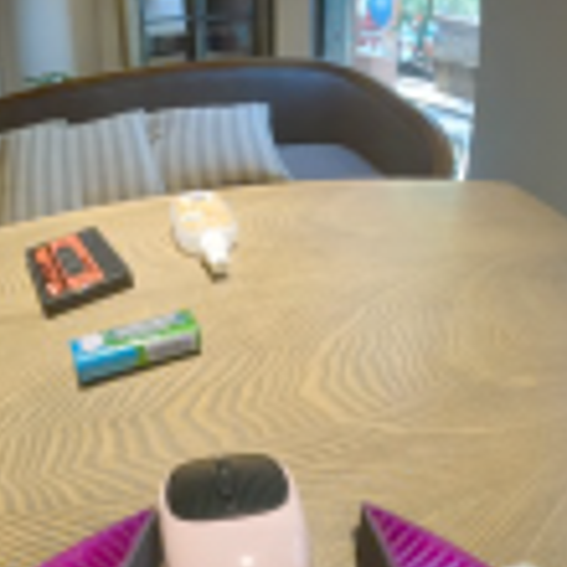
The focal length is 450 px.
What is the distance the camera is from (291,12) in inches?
85.56

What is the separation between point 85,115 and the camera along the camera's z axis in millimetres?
1282

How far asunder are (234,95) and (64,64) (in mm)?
1641

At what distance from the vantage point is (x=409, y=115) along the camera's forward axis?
117.4 cm

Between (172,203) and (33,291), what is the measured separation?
182 millimetres

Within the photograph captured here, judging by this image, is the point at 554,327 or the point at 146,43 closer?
the point at 554,327

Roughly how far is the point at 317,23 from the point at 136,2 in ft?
3.12

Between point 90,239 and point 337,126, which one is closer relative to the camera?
point 90,239

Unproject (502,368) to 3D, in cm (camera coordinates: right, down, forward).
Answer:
(15.9, 5.6, 29.4)

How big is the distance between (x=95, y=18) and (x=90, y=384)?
9.227 ft

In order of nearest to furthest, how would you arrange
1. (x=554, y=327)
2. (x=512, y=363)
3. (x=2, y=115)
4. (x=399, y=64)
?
(x=512, y=363), (x=554, y=327), (x=2, y=115), (x=399, y=64)

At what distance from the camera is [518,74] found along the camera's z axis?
98.8 cm

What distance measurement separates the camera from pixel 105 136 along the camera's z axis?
1149mm

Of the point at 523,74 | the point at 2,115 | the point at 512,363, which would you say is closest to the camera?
the point at 512,363

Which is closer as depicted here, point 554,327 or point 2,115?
point 554,327

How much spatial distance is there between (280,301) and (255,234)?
12.2 centimetres

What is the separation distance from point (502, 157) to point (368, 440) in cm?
115.0

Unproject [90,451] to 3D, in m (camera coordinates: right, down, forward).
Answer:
(-0.107, 0.091, 0.222)

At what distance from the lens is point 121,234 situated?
45.2 cm

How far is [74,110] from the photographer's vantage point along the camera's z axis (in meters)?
1.27

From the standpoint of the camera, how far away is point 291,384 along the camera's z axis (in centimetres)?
27.6

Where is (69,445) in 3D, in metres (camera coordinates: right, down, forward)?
(-0.122, 0.090, 0.225)

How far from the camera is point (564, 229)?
1.781ft
